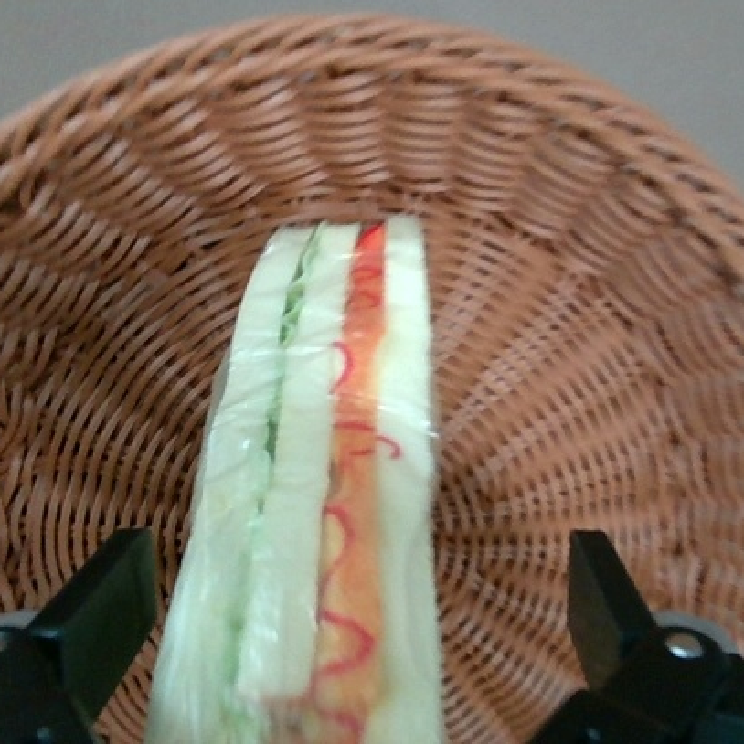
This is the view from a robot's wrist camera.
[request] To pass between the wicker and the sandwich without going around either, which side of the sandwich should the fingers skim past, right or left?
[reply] right
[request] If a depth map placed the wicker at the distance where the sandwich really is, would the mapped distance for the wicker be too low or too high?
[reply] too low
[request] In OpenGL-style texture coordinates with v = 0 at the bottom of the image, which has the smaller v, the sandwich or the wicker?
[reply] the sandwich
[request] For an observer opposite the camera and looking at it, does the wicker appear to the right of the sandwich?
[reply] no
